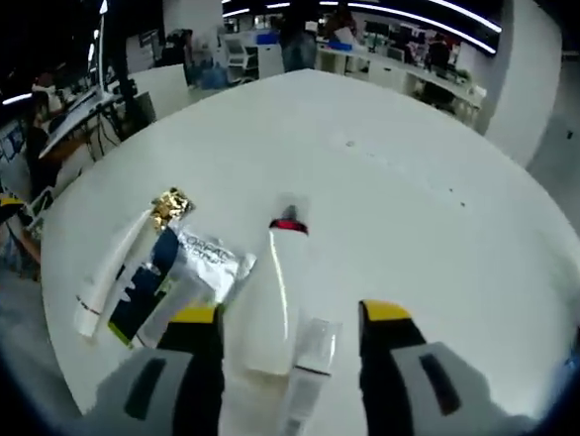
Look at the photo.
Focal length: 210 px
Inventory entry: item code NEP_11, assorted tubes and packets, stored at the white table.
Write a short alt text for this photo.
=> Gripper fingers reach toward small packaged items on a white table in a busy workspace.
So how far away from us is the point at (316, 92) in this picture? A rough figure will do. Say it as you would aloud.
=> Fifty-four centimetres.
In terms of distance to the camera, which is greater: the point at (241, 242) or the point at (380, 196)?
=> The point at (380, 196).
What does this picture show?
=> A fisheye view shows an open gripper with yellow-tipped fingers over a white table holding a few tubes, wrappers and a whitish bottle-like item, with an office-like room behind.
As seen in the photo, which lies farther from the camera: the point at (318, 359) or the point at (427, 328)?
=> The point at (427, 328).
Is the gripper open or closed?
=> It is open.
Which of the point at (447, 106) or the spot at pixel (267, 297) is the shorter distance from the camera?
=> The spot at pixel (267, 297).
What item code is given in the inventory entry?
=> The item code is NEP_11.
